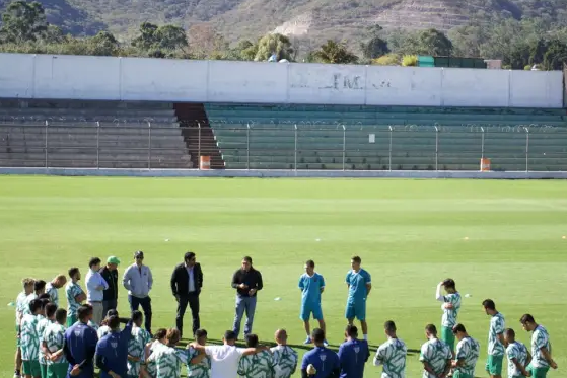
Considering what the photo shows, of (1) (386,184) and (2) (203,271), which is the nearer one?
(2) (203,271)

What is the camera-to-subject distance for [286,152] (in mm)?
53955

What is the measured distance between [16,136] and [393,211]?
23993 millimetres

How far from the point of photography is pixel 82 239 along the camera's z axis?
89.4ft

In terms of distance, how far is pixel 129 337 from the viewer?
13097 millimetres

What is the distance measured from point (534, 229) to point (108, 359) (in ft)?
69.4

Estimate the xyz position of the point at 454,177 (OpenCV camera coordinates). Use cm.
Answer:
(847, -56, 5187)

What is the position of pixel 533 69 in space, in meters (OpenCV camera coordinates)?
(16.13, -7.72, 67.28)

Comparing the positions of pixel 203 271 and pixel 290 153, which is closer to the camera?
pixel 203 271

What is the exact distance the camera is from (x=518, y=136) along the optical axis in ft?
190

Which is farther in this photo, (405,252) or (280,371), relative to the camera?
(405,252)

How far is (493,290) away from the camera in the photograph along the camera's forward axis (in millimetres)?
21749

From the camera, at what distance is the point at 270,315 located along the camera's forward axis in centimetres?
1940

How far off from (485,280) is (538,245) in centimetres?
589

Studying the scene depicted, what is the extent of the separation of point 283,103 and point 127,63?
9.37 m

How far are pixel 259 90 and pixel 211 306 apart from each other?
42789 millimetres

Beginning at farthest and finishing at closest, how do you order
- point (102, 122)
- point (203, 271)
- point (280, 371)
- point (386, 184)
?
point (102, 122), point (386, 184), point (203, 271), point (280, 371)

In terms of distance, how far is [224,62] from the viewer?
60929mm

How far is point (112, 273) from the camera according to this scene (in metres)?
16.9

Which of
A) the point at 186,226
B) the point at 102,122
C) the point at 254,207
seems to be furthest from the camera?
the point at 102,122

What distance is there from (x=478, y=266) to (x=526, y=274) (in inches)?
53.4

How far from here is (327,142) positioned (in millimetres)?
55338

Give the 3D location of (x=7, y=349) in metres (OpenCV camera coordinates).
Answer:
(-4.25, 2.45, 16.53)
